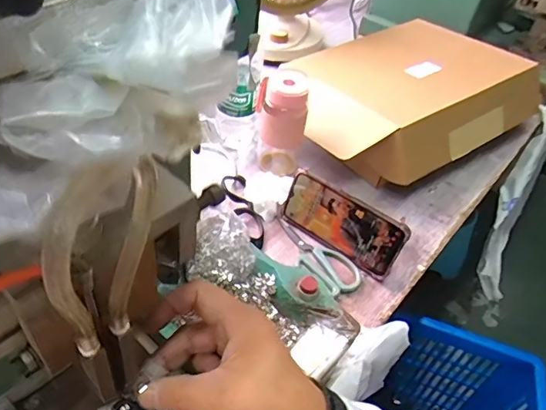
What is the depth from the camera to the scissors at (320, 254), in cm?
61.7
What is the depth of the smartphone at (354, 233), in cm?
61.0
